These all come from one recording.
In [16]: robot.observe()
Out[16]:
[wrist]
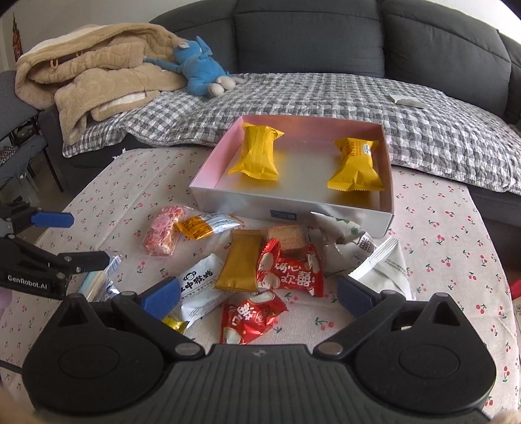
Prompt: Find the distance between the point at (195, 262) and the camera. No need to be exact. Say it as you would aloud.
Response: Two hundred seventy-three millimetres

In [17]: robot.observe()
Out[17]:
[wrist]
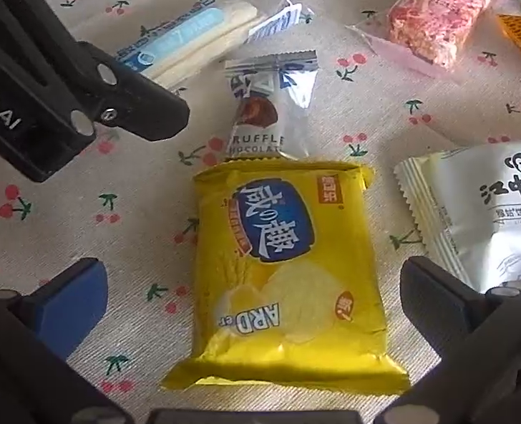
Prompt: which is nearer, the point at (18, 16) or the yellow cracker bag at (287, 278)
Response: The point at (18, 16)

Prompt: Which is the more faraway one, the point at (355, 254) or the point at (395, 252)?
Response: The point at (395, 252)

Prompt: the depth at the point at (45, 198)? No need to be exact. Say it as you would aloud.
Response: One hundred ninety-two millimetres

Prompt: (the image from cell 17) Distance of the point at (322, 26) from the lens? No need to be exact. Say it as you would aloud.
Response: Two hundred forty-four millimetres

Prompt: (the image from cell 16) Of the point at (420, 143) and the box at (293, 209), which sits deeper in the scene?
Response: The point at (420, 143)

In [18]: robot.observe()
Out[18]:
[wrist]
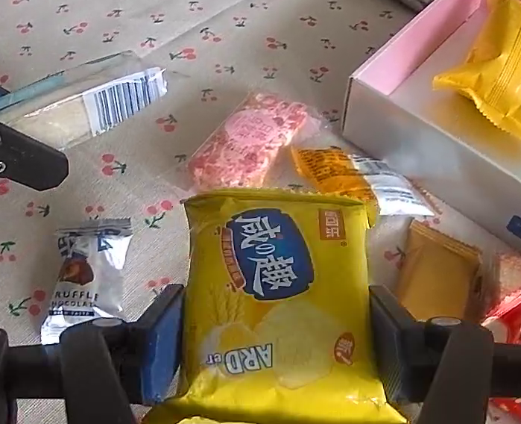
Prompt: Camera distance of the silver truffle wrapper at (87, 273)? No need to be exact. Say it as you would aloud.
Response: Two hundred twenty-eight millimetres

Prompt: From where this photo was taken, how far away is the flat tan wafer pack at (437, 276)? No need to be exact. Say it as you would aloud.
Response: Two hundred forty-one millimetres

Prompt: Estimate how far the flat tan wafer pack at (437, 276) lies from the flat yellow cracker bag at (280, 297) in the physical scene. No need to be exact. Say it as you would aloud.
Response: One hundred thirty-one millimetres

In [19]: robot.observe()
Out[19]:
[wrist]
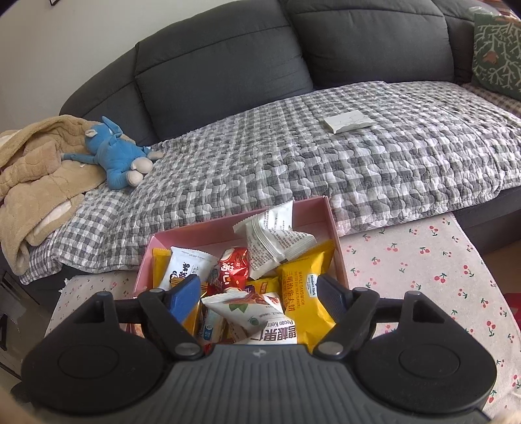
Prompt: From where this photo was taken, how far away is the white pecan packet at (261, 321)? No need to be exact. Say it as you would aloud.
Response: One hundred sixty-five millimetres

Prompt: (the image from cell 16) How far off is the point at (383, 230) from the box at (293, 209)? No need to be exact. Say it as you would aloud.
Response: One hundred six millimetres

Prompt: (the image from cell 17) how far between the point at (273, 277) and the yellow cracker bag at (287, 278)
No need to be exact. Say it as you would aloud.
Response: Four millimetres

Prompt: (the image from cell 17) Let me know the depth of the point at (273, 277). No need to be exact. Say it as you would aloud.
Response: One hundred forty-six millimetres

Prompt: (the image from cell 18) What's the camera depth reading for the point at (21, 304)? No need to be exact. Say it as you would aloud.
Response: Two hundred thirty-two millimetres

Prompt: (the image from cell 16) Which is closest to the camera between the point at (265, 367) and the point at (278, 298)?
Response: The point at (265, 367)

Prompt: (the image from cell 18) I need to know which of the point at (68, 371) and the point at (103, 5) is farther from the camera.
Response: The point at (103, 5)

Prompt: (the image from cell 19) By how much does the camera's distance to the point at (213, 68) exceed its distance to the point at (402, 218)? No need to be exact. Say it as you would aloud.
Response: Three hundred eighty-four millimetres

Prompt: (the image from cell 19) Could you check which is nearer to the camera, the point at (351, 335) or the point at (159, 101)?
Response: The point at (351, 335)

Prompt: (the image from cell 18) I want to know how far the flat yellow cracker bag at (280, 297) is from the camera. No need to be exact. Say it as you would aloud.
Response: One hundred thirty-three millimetres

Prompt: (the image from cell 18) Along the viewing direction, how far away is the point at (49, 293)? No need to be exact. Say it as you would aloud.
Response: Two hundred thirty-eight millimetres

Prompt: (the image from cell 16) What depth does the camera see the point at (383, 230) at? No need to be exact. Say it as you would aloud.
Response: Two hundred forty-eight millimetres

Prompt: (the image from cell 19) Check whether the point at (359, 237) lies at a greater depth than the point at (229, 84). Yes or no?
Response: No

